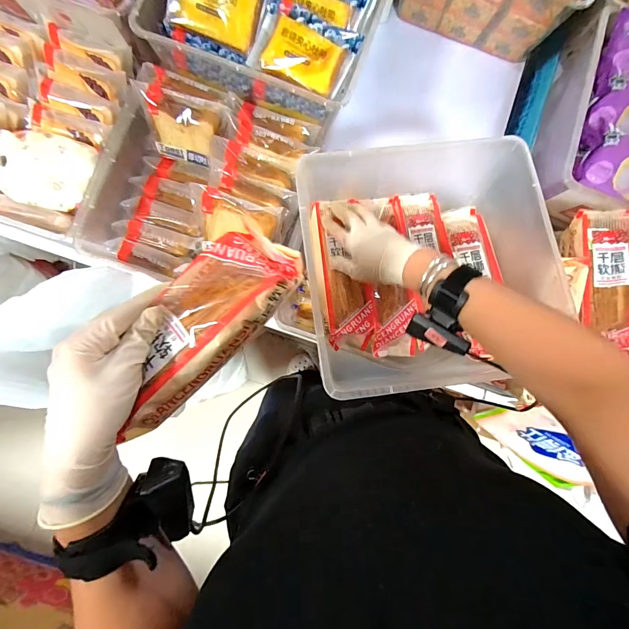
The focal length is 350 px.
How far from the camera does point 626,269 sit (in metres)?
0.437

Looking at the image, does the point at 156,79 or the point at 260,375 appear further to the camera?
the point at 260,375

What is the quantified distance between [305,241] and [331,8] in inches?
13.17

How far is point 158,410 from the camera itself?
30.1cm

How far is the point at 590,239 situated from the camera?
18.05 inches

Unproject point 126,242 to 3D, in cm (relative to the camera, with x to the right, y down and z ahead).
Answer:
(-30.4, -11.6, 56.7)

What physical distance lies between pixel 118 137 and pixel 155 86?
3.76 inches

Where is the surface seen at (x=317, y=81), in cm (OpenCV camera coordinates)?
(0.4, -31.9, 47.0)

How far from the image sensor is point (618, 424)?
231 millimetres

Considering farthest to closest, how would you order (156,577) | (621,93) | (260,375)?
1. (260,375)
2. (621,93)
3. (156,577)

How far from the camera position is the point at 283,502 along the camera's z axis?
0.309 m

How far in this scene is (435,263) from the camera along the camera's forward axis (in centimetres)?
36.7

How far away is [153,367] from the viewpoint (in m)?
0.286

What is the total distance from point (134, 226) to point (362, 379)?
44.2cm

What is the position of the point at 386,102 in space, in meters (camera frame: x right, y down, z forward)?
(0.128, -0.377, 0.608)

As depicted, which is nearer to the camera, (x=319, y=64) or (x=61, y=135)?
(x=319, y=64)

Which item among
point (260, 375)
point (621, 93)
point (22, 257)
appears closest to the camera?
point (621, 93)

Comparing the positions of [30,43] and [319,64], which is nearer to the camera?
[319,64]

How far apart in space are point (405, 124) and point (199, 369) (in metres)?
0.555

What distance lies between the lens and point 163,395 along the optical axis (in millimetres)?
286

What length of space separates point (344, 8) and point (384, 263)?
360 millimetres

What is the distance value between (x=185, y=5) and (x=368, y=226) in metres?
0.381

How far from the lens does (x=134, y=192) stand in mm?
639
